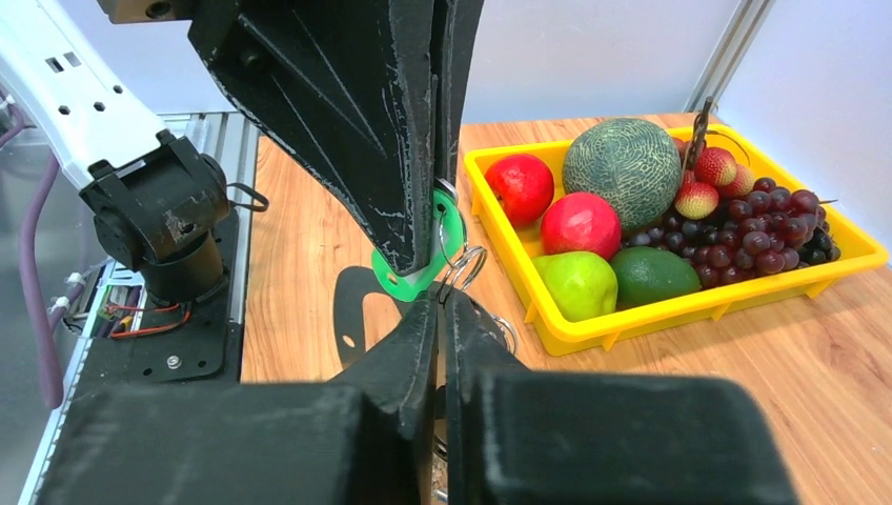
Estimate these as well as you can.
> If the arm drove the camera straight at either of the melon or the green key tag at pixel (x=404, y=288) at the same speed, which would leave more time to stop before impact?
The melon.
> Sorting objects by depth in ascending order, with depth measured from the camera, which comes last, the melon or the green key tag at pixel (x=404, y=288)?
The melon.
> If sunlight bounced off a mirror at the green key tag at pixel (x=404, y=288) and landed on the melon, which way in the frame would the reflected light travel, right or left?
Right.
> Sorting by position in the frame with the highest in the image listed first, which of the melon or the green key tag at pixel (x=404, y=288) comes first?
The melon.
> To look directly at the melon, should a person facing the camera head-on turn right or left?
Left.
